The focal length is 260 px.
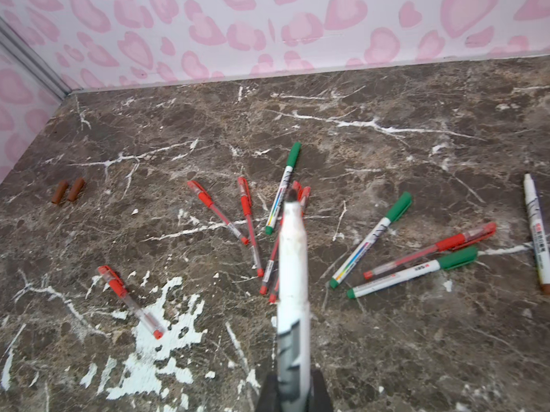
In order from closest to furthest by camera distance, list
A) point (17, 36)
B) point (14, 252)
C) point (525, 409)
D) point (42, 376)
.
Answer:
point (525, 409) → point (42, 376) → point (14, 252) → point (17, 36)

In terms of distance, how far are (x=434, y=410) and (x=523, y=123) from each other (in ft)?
1.121

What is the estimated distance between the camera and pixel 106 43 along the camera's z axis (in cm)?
59.5

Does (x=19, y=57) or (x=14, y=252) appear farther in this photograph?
(x=19, y=57)

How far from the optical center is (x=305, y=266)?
0.289 ft

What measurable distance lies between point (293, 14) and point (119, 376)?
21.64 inches

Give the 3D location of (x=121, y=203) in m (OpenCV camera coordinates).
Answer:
(-0.253, -0.002, 0.454)

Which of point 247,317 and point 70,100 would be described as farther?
point 70,100

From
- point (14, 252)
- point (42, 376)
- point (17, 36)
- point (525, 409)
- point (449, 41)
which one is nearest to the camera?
point (525, 409)

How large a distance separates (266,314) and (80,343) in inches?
9.81

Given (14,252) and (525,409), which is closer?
(525,409)

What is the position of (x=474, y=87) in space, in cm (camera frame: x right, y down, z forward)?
(29.3, -16.2, 37.4)

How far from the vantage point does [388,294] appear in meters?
0.275

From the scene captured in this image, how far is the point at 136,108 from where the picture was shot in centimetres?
58.2

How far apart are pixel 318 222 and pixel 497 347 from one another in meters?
0.212

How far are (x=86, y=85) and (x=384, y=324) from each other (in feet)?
2.764

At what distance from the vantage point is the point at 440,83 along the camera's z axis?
0.395 m

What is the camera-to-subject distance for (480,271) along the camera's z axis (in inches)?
10.26

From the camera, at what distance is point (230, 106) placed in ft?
1.649

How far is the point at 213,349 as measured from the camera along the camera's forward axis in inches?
11.78

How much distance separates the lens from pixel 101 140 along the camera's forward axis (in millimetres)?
557

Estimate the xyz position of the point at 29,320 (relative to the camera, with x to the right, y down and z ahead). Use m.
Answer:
(-0.345, 0.152, 0.390)

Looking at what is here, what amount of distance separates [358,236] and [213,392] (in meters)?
0.227
